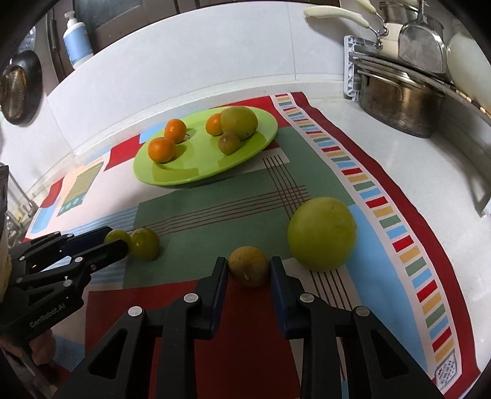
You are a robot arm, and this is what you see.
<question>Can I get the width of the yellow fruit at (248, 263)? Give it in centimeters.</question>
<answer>2.4</answer>
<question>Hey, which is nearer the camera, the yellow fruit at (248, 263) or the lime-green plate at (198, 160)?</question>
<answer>yellow fruit</answer>
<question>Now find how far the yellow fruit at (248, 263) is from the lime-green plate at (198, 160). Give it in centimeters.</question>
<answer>17.5</answer>
